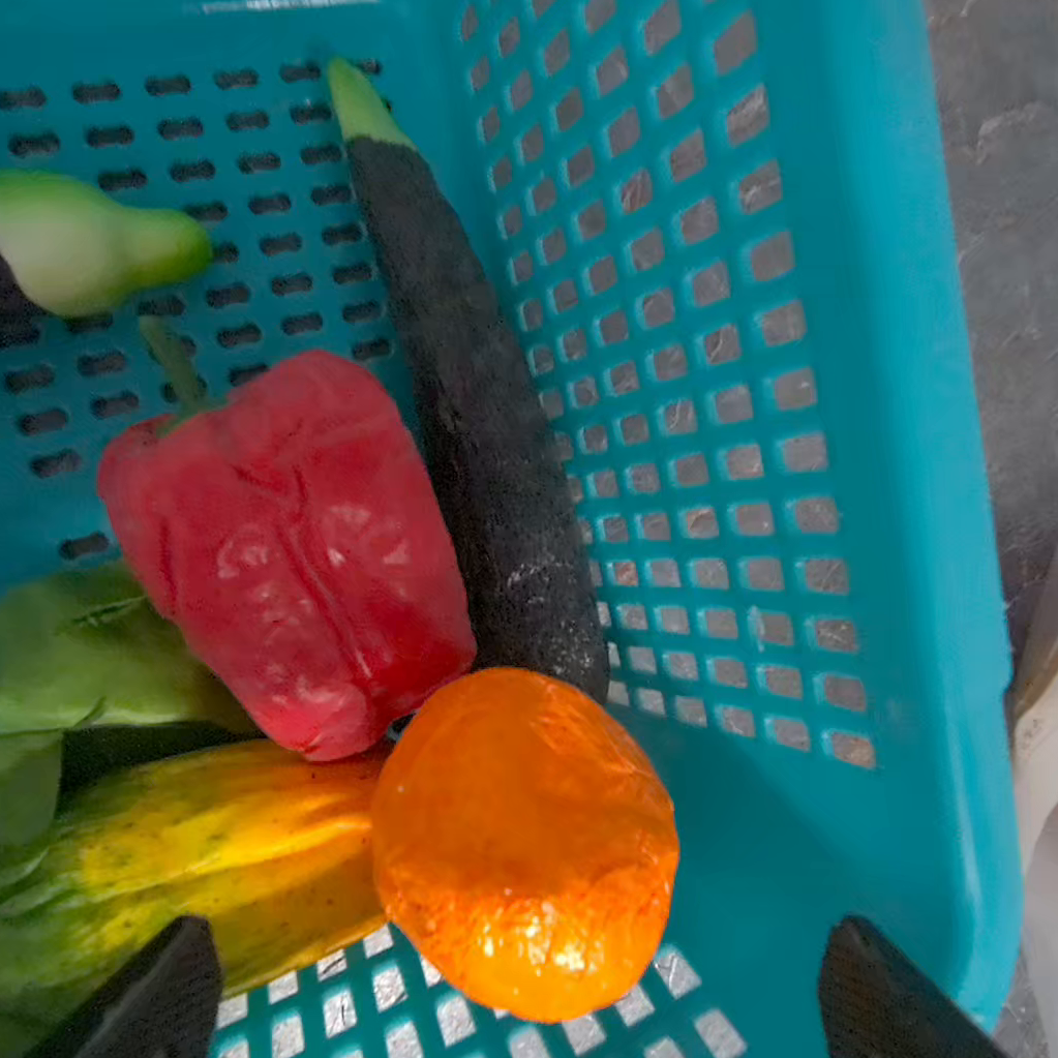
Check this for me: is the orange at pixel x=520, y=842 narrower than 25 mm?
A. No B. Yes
A. No
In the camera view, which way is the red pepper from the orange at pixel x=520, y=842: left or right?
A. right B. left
B. left
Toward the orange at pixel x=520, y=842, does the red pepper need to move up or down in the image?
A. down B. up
A. down
